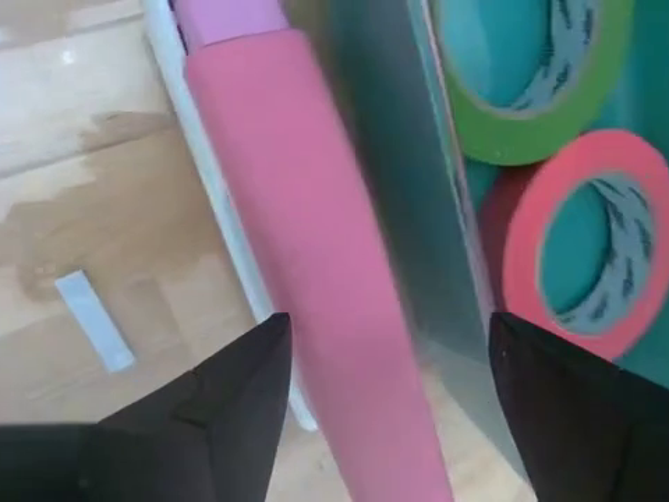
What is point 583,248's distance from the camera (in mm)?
229

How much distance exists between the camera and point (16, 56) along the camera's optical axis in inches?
5.43

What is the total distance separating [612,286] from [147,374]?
227 mm

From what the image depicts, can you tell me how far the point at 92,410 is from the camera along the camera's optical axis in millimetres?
165

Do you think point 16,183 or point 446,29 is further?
point 446,29

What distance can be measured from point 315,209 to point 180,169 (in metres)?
0.072

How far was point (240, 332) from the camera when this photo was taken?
182 millimetres

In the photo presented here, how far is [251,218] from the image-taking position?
111 millimetres

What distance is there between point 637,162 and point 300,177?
0.173 metres

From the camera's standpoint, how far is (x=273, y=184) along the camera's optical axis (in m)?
0.109

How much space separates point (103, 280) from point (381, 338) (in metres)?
0.101

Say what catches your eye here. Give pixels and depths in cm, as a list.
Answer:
- pink stapler (314,265): 11.4 cm

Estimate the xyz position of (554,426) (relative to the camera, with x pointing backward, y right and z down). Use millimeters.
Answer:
(-77, 38, 31)

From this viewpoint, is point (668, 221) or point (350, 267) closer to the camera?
point (350, 267)

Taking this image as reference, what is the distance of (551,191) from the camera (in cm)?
18.4

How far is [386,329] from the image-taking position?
0.122 m

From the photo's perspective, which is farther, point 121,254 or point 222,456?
point 121,254

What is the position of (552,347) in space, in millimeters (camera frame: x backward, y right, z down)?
(-82, 41, 18)
